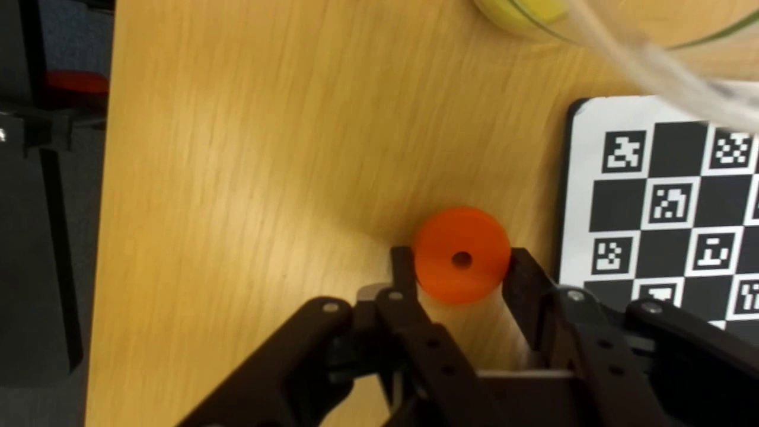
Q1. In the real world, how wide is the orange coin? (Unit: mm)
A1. Around 35 mm

